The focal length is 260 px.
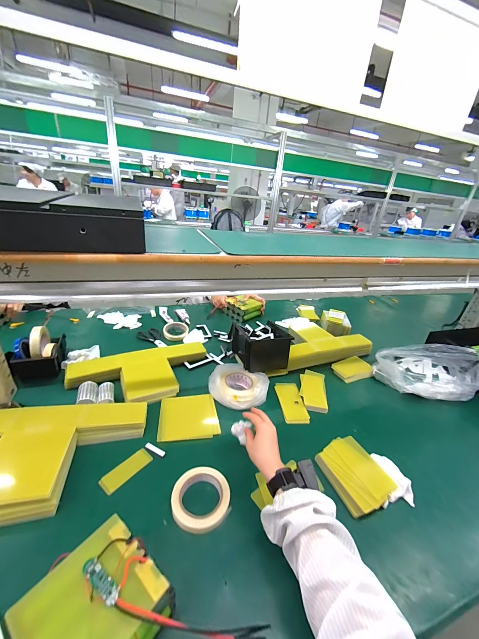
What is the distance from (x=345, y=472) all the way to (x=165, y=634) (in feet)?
1.352

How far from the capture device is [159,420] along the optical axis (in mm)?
667

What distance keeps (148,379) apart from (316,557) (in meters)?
0.570

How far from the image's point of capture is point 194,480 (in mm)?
525

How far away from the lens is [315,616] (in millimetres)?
329

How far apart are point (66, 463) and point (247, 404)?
42.7 centimetres

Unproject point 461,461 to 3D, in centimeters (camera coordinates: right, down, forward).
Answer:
(58.1, 37.3, 67.3)

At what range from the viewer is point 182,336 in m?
1.036

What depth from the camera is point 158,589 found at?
1.120ft

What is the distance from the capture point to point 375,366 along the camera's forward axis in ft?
3.041

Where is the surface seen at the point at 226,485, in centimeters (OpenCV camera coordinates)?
(-2.7, 33.6, 52.0)

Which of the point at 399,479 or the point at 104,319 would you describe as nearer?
the point at 399,479

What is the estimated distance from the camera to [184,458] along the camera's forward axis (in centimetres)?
58.1

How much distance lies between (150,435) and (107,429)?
0.098m

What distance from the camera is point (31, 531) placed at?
0.442 m

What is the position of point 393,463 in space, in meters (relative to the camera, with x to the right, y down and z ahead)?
(0.357, 0.334, 0.594)

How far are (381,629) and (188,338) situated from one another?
861 mm

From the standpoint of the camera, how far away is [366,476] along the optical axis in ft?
1.841

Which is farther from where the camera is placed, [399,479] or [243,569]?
[399,479]

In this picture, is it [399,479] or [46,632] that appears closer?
[46,632]

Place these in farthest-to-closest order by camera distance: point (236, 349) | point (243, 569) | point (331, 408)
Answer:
point (236, 349), point (331, 408), point (243, 569)

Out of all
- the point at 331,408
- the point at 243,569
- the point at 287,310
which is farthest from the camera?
the point at 287,310

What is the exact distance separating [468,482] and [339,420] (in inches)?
12.06
